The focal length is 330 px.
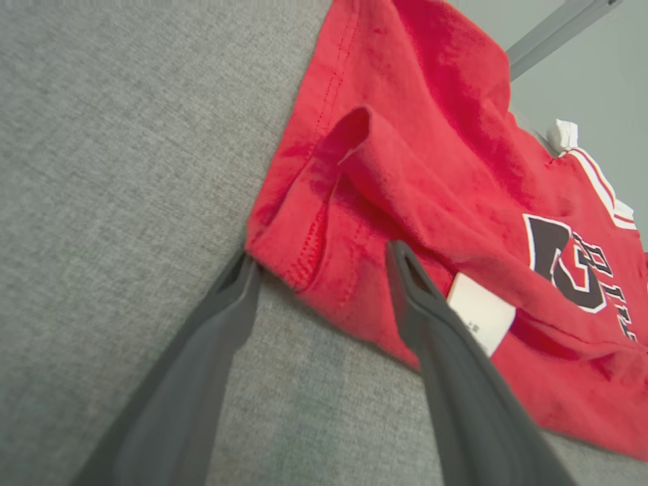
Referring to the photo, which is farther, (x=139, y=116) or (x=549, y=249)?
(x=549, y=249)

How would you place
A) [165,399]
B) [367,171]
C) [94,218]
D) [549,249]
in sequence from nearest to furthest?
[165,399] → [94,218] → [367,171] → [549,249]

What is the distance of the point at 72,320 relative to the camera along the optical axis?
0.239ft

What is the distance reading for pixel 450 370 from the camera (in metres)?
0.07

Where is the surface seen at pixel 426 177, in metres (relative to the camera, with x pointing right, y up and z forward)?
(0.042, 0.027, 0.134)

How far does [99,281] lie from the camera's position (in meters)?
0.08

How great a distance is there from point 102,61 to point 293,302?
94mm

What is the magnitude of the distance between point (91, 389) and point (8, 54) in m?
0.09

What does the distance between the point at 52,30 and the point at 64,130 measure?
3.5 cm

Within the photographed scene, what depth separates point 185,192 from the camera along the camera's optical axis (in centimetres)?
9.5

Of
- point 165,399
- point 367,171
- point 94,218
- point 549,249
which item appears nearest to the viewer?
point 165,399

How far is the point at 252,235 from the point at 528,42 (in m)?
0.65

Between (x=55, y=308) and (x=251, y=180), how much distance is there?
6.3 cm

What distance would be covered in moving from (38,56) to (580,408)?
23.9cm

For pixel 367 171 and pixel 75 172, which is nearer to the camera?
pixel 75 172

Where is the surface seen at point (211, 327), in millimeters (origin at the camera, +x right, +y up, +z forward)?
(-25, -19, 72)

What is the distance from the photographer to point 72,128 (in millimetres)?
83

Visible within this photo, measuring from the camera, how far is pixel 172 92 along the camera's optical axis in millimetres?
102

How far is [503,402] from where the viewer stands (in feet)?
0.19

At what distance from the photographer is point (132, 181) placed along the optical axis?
0.09m

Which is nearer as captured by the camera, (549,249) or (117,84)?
(117,84)

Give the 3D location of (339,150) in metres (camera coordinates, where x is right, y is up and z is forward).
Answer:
(0.005, 0.033, 0.115)

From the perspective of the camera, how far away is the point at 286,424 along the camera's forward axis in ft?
0.30
